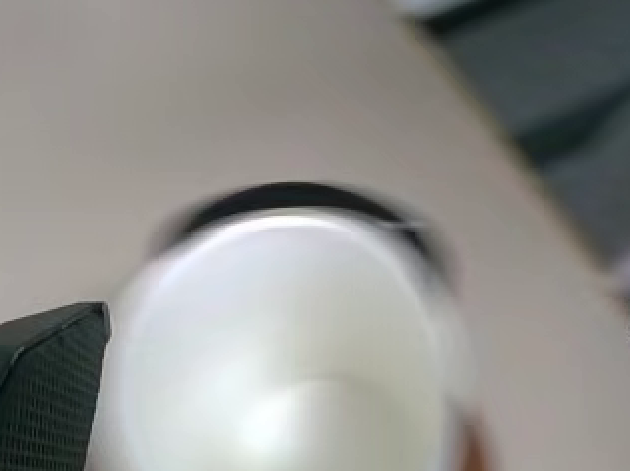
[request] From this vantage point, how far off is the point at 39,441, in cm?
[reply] 7.6 centimeters.
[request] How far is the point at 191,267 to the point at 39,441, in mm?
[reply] 97 millimeters.
